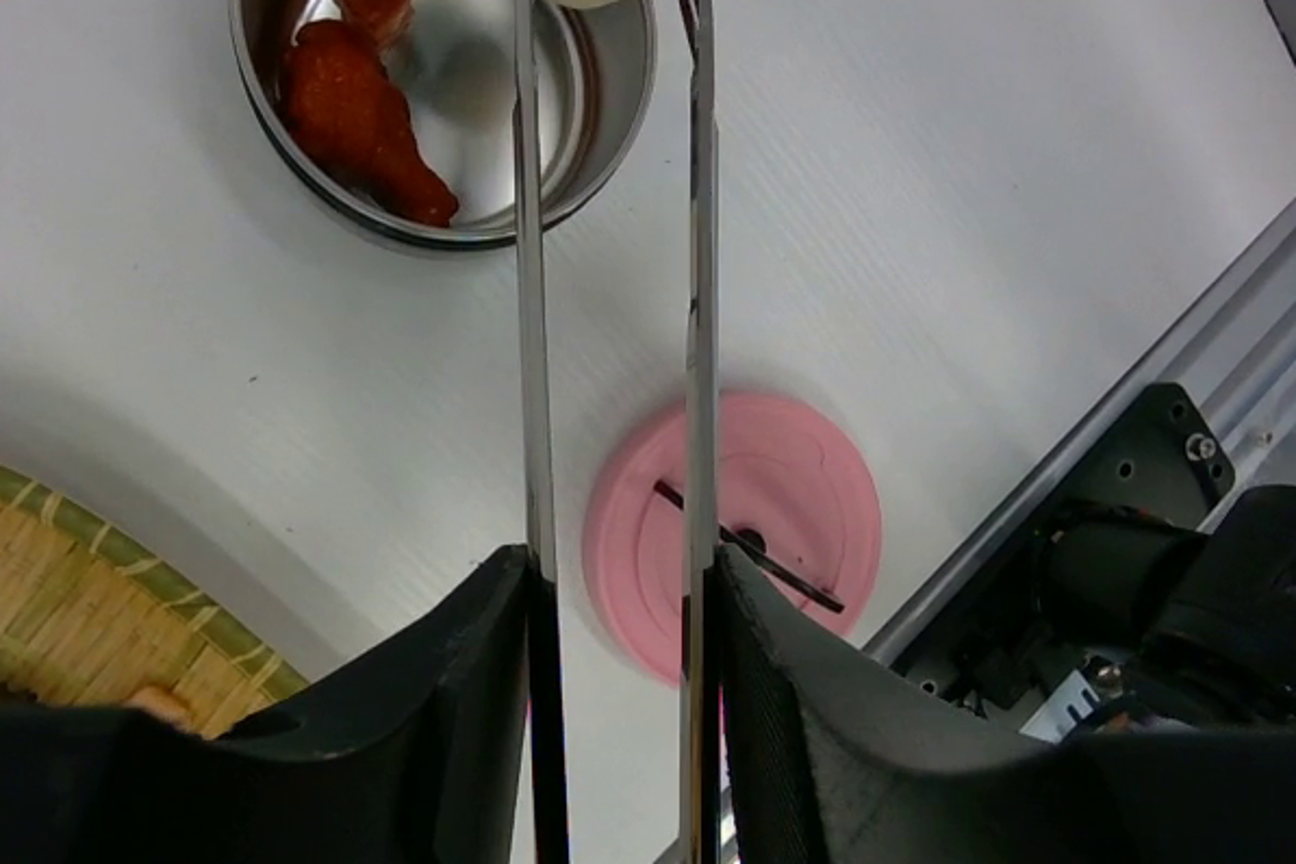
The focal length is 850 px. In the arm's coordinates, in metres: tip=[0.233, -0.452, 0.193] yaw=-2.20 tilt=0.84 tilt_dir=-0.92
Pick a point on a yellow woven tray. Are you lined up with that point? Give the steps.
Yellow woven tray: pixel (33, 598)
Where the gripper would land if lowered straight down: (482, 476)
Gap right in the picture ~ -0.145 m
Gap up in the picture ~ -0.033 m
Picture right, in the arm's axes = (cos(yaw), sin(yaw)) = (cos(-2.20), sin(-2.20)) = (-0.589, -0.808)
Picture up, in the arm's axes = (-sin(yaw), cos(yaw)) = (0.808, -0.589)
Move = gap right * picture right + gap up * picture up = -0.145 * (-0.589, -0.808) + (-0.033) * (0.808, -0.589) = (0.059, 0.137) m
Goal = tip + move = (0.233, -0.452) + (0.059, 0.137) = (0.292, -0.315) m
Distance to move = sqrt(0.059**2 + 0.137**2) = 0.149 m
Lined up (within 0.02 m)? 0.149 >= 0.02, so no
